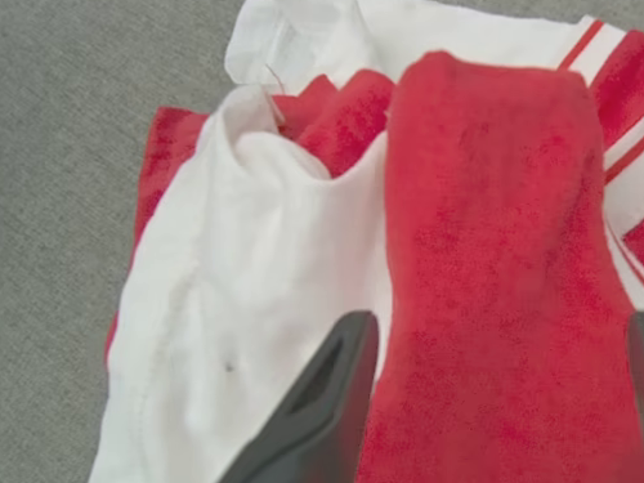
the spot at pixel x=201, y=76 z-depth (cm)	26.0
measured depth of the spot at pixel x=477, y=357 (cm)	12.3
the spot at pixel x=477, y=357 → the spot at pixel x=269, y=469 length (cm)	5.7
camera-to-spot at pixel x=40, y=237 distance (cm)	25.7
